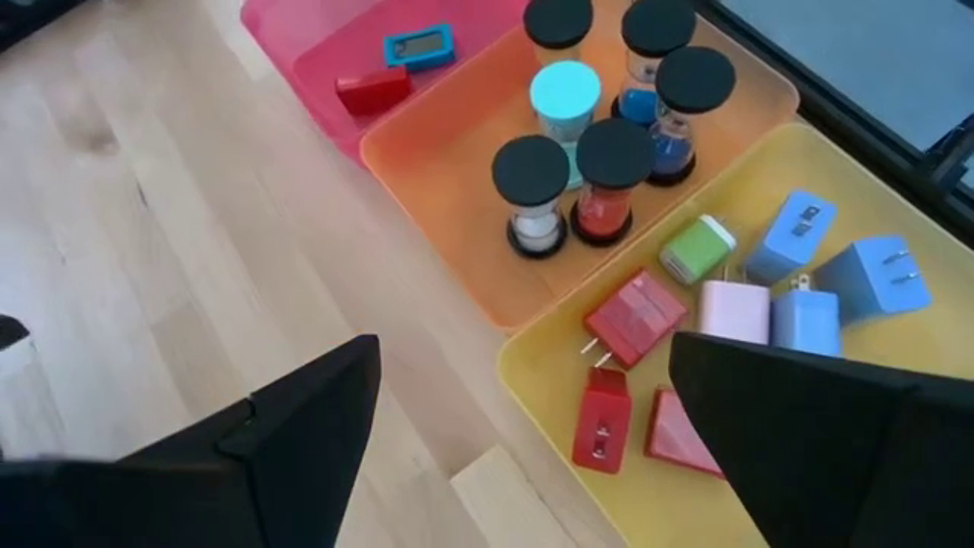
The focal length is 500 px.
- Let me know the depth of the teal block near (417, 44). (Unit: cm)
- It's about 45 centimeters away.
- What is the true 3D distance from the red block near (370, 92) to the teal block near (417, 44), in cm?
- Best guess: 7 centimeters.
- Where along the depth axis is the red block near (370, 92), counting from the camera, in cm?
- It's about 42 centimeters away.
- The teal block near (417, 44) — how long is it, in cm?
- I'd guess 6 centimeters.
